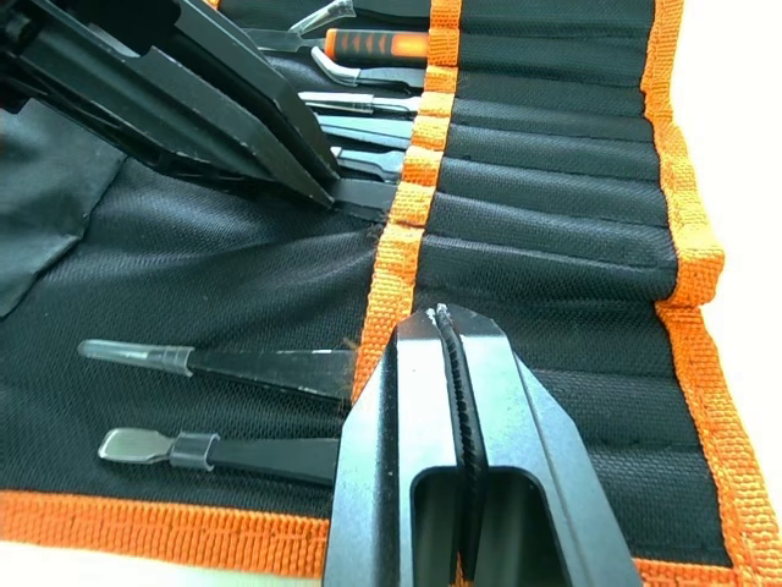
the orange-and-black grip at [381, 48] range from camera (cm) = 15.5
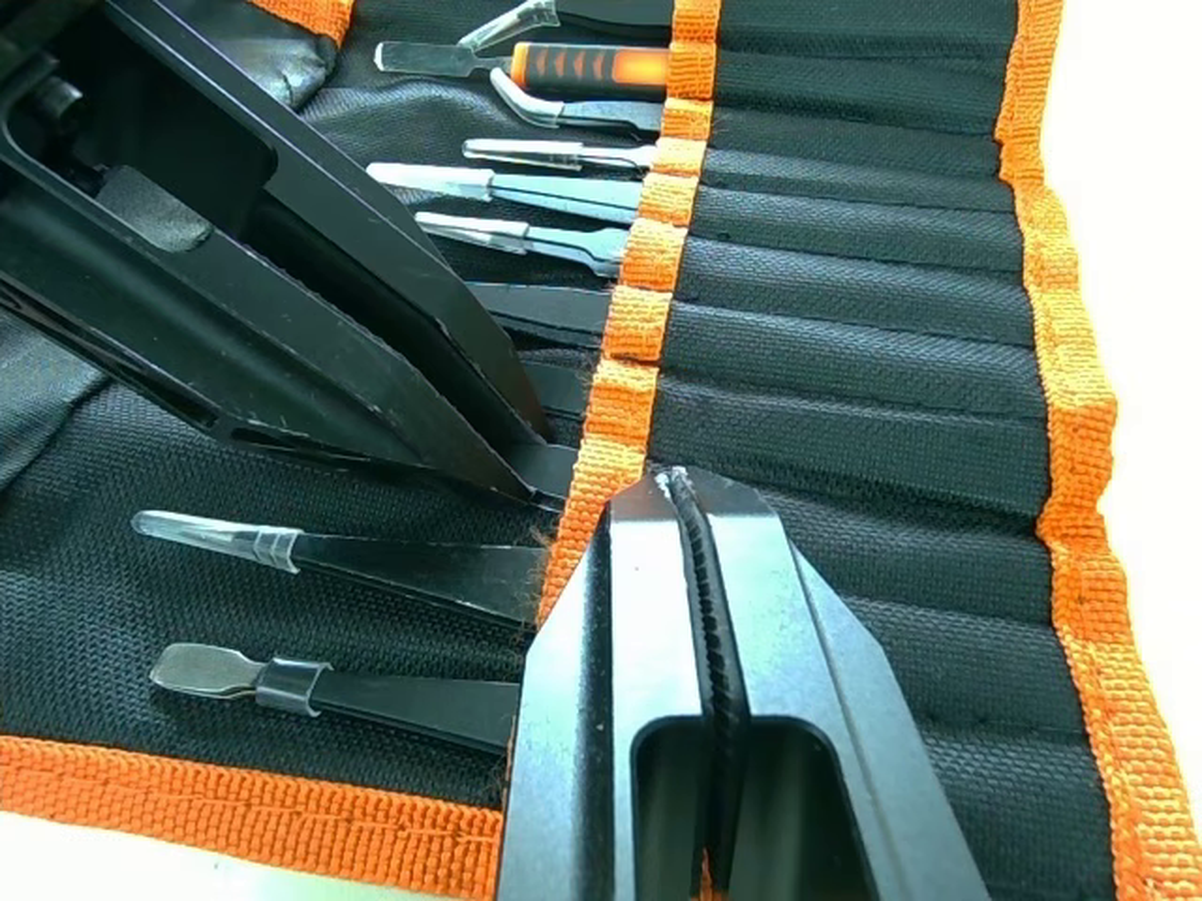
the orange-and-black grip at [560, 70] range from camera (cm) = 15.1
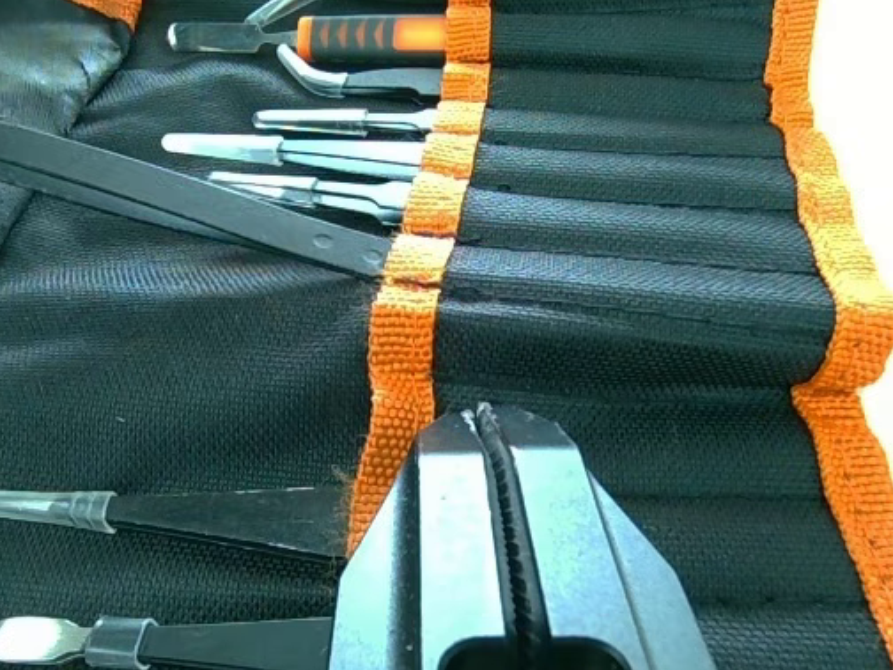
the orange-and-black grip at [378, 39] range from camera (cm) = 15.5
